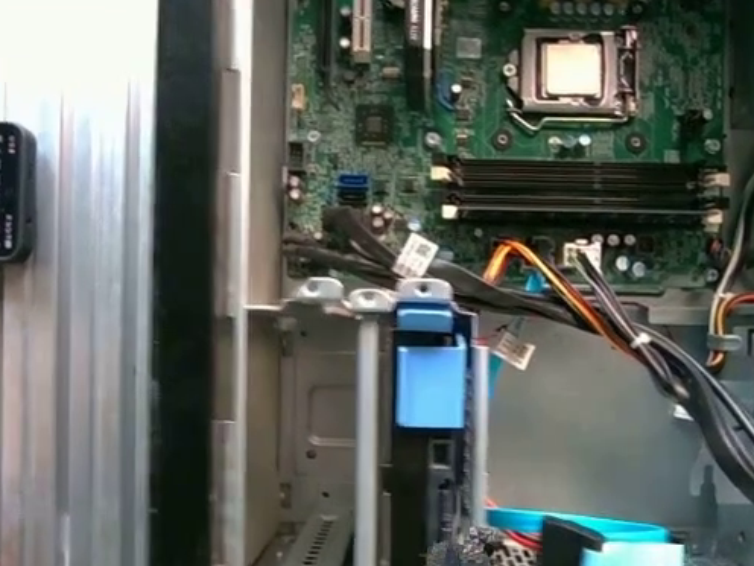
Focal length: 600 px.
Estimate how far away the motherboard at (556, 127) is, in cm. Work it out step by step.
Real size ≈ 24.3 cm
Edge pixels: (289, 127), (724, 127)
Size in pixels = 724 - 289 = 435 px
Distance from the camera = focal length × real size / size in pixels = 600 × 24.3 / 435 = 33.5 cm
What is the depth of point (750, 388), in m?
0.290
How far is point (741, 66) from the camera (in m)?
0.334
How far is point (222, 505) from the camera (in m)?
0.182
